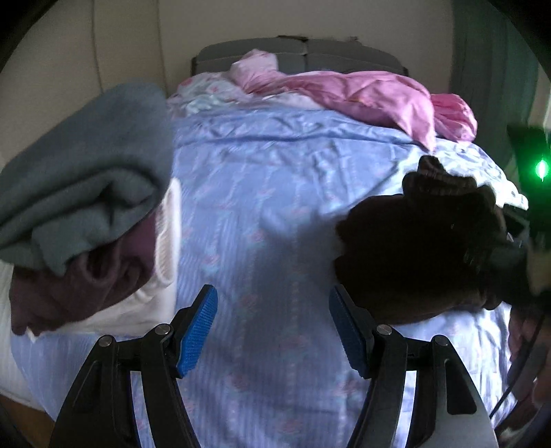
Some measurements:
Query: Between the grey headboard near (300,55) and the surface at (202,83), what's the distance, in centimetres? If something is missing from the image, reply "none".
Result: 99.4 cm
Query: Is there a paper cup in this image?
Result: No
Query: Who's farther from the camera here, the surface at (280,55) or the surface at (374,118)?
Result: The surface at (280,55)
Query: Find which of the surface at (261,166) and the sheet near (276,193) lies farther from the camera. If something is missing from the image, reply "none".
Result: The surface at (261,166)
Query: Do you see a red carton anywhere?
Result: No
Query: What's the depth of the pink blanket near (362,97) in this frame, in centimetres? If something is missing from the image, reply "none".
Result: 48.5 cm
